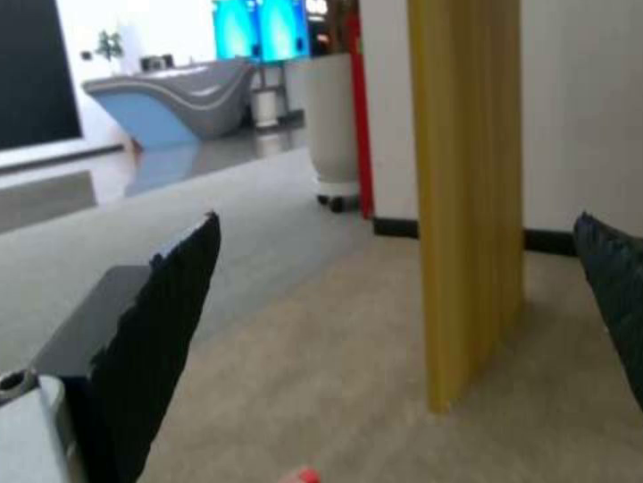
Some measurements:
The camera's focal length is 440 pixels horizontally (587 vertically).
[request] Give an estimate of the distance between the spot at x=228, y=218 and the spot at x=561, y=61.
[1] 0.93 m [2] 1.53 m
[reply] [2] 1.53 m
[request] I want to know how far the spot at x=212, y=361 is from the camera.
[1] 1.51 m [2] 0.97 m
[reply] [2] 0.97 m
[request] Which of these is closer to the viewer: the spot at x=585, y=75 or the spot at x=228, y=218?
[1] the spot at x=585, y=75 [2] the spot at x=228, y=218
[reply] [1] the spot at x=585, y=75
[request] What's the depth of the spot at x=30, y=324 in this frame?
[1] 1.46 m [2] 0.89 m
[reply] [1] 1.46 m
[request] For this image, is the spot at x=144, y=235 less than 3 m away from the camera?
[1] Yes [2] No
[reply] [1] Yes
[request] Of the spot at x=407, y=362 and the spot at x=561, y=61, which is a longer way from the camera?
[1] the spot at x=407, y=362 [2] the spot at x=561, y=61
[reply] [2] the spot at x=561, y=61
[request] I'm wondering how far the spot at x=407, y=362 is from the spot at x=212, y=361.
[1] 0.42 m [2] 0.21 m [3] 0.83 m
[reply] [1] 0.42 m
